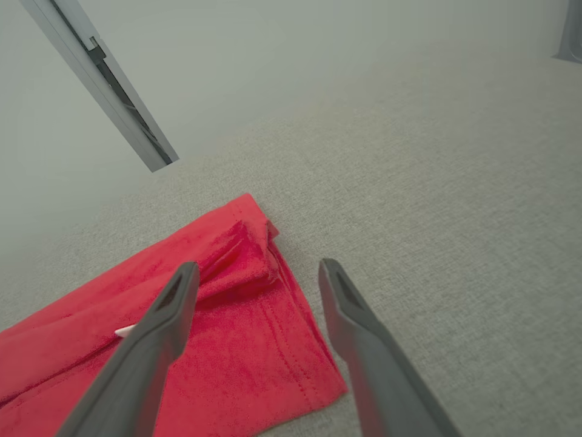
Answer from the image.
What is the depth value of the spot at pixel <416, 246>? In inches, please. Return JSON.
=> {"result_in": 6.3}
What is the depth value of the spot at pixel <37, 190>? In inches, please. Return JSON.
=> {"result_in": 22.4}
What is the depth value of the spot at pixel <553, 91>? In inches, please. Return JSON.
=> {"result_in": 8.8}
